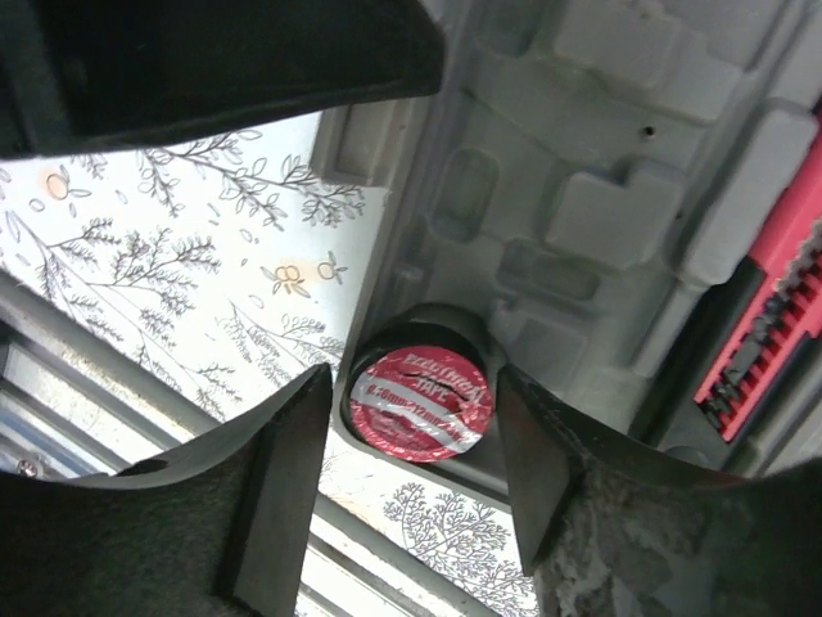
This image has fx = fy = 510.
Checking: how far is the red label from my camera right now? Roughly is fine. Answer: Around 5 in.
